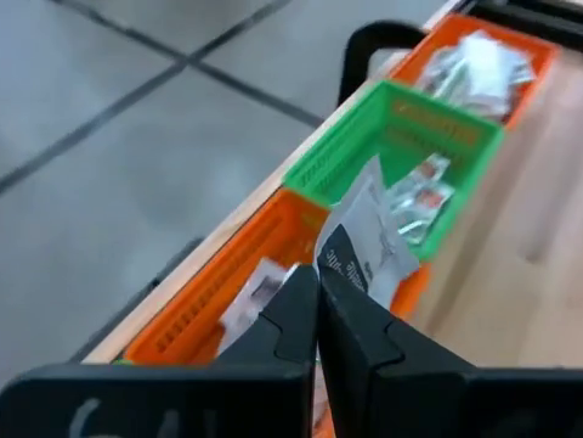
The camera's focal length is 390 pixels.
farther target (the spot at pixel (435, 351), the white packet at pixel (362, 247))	The white packet at pixel (362, 247)
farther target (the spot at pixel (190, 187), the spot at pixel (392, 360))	The spot at pixel (190, 187)
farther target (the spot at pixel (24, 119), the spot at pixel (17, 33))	The spot at pixel (17, 33)
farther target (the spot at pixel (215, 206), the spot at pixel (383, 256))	The spot at pixel (215, 206)
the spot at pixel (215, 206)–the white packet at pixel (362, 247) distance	1.309 m
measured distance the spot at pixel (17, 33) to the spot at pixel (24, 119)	0.784 m
